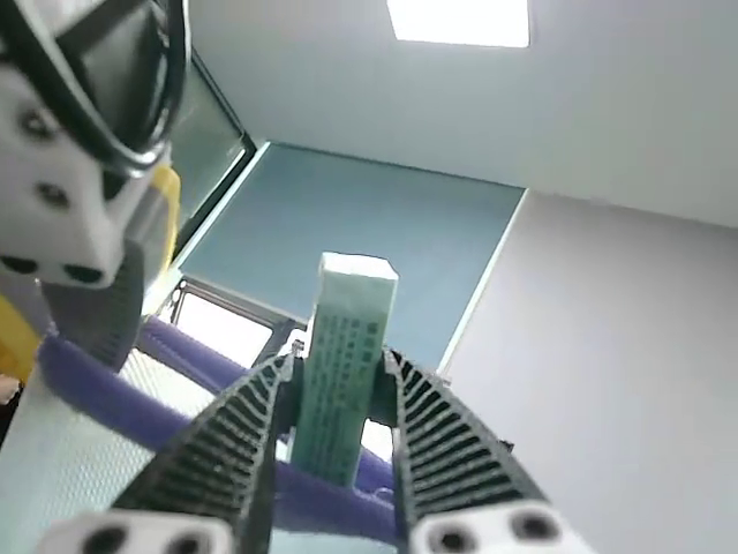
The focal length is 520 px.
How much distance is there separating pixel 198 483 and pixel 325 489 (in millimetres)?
51

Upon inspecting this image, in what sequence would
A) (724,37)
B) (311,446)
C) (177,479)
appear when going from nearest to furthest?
(177,479), (311,446), (724,37)

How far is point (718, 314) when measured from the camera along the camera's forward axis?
1.049 metres

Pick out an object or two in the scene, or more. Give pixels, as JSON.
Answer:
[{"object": "eraser", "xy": [347, 335]}]

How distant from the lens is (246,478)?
0.283ft

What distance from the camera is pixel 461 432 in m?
0.096

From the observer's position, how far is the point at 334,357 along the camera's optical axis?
0.120 m

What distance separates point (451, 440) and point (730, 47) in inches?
38.36

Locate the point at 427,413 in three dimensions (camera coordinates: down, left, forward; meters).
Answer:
(0.027, -0.012, 0.100)

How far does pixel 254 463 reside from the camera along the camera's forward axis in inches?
3.54

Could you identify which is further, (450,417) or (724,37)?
(724,37)

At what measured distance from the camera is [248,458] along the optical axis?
0.297ft

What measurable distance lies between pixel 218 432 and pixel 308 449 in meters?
0.037

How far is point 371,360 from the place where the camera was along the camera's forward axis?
4.70 inches

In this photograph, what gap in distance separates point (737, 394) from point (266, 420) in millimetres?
1150

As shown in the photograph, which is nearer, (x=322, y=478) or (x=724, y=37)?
(x=322, y=478)

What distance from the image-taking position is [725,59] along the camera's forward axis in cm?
82.4

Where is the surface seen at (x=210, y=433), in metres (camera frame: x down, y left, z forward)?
(0.029, 0.027, 0.093)
